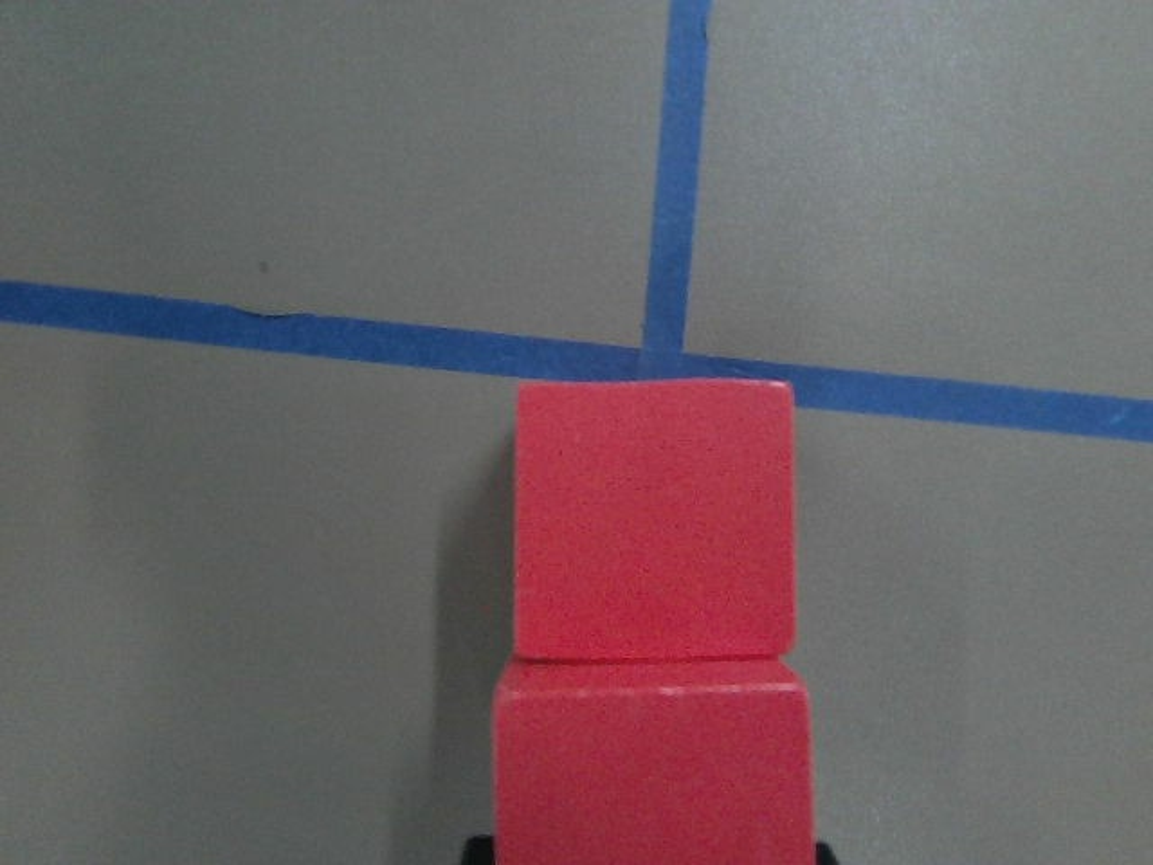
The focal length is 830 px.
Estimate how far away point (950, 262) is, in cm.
19.8
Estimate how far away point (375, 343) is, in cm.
19.9
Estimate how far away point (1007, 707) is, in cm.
19.6
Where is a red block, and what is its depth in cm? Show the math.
Position in the image: (654, 485)
Opposite edges: (654, 382), (654, 658)
Span in the image = 658 - 382 = 276 px
Physical span ≈ 4.9 cm
Depth = focal length · physical span / span in the image = 830 · 4.9 / 276 = 14.7 cm
